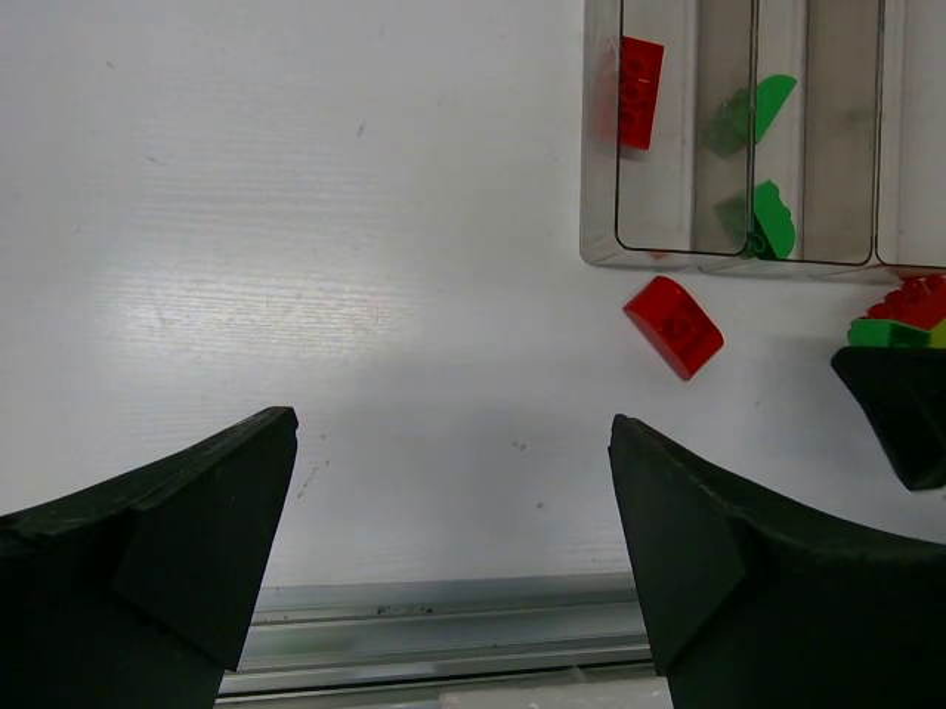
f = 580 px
> left or right: which way does the green lego located at x=868, y=333 go to reach the red lego located at x=665, y=310?
Left
> Compared with 0.7 inches, is the red lego located at x=665, y=310 wider? Return a boolean.
True
